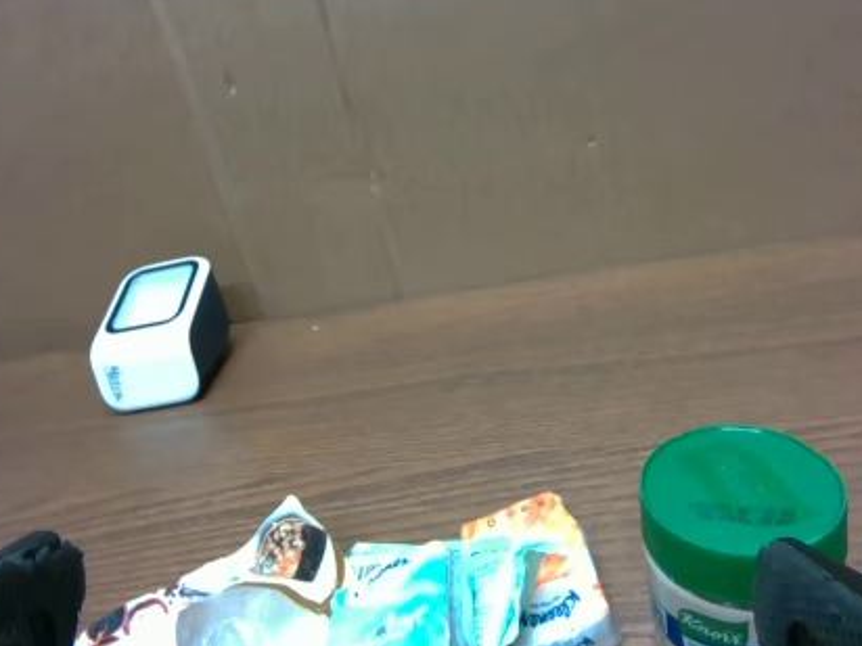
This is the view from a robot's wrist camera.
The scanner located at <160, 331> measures 11.9 centimetres across.
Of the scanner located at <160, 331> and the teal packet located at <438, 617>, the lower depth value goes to the teal packet.
